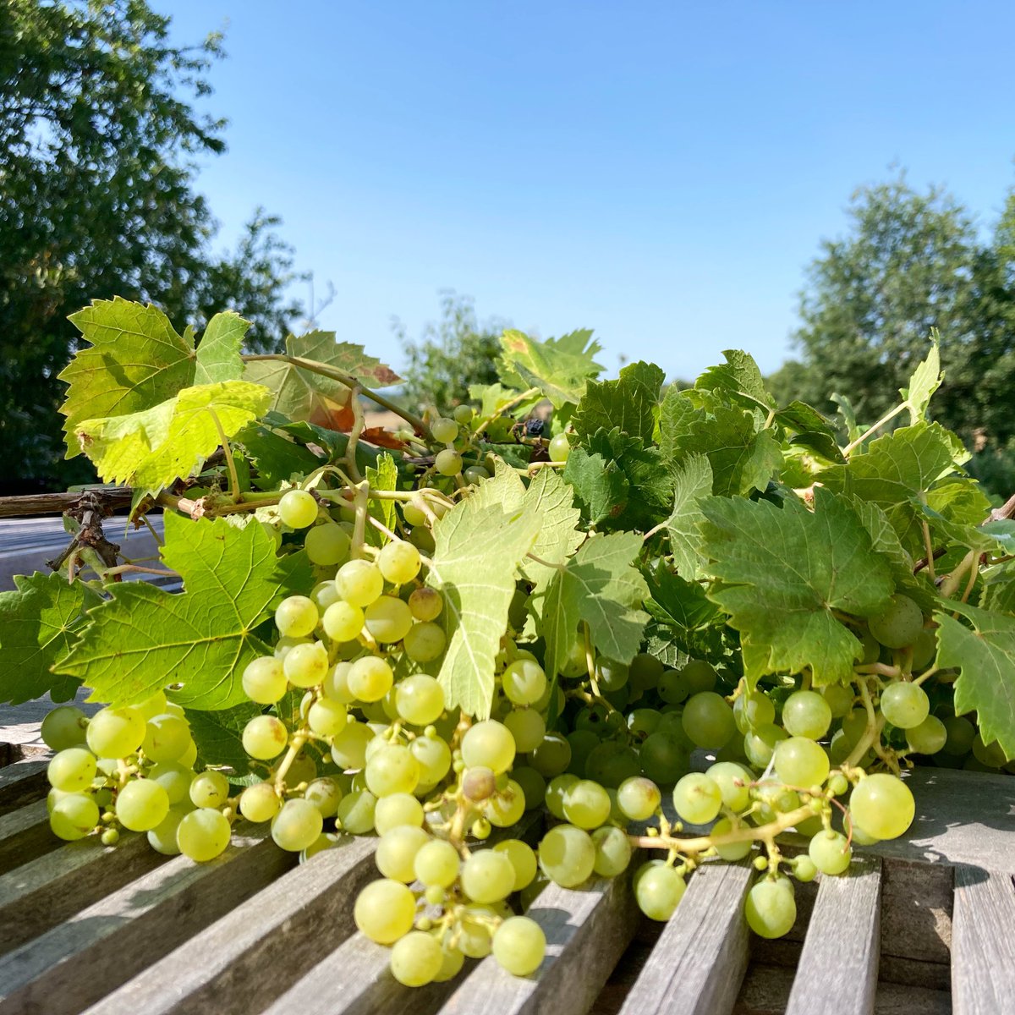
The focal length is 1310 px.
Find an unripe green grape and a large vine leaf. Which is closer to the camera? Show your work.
Unripe green grape: pixel (567, 856), depth ~ 33.0 cm
Large vine leaf: pixel (189, 618), depth ~ 37.6 cm
Compare the depths: 33.0 < 37.6
Answer: unripe green grape
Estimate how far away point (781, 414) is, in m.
0.458
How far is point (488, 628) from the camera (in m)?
0.345
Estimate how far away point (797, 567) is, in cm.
36.8
